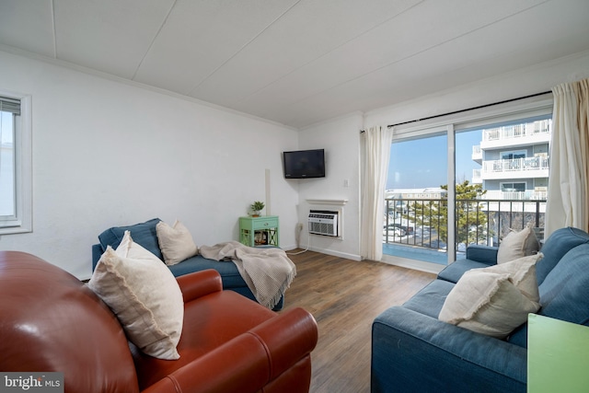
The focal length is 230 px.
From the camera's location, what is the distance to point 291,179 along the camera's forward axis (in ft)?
15.0

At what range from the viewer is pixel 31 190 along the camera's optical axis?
216 centimetres

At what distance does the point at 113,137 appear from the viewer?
2.61m

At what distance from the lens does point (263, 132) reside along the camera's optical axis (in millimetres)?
4137

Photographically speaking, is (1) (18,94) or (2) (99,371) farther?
(1) (18,94)

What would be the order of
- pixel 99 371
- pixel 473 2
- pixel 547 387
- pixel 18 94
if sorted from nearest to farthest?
1. pixel 547 387
2. pixel 99 371
3. pixel 473 2
4. pixel 18 94

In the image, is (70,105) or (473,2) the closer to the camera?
(473,2)

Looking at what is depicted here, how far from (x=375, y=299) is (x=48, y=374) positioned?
245 cm

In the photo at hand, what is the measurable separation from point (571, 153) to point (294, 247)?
12.7 ft

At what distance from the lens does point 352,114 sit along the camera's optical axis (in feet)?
12.4

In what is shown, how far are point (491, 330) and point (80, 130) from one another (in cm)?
362

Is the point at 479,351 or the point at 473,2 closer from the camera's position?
the point at 479,351

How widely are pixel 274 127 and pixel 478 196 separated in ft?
11.1

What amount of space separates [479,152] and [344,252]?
240 centimetres

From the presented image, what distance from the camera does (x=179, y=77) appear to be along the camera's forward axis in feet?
8.66

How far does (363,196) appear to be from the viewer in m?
3.79

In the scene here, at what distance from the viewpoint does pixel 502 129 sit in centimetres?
280

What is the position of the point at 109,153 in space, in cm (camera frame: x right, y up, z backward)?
(-210, 49, -259)

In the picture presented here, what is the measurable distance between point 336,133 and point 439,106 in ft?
5.14

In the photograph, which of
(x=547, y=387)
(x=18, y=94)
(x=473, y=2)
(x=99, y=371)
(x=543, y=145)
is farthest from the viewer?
(x=543, y=145)

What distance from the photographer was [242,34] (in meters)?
1.92

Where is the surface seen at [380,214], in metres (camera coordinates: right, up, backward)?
(1.33, -0.28, -3.50)

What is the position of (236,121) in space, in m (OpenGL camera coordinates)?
(-0.95, 1.25, -3.76)
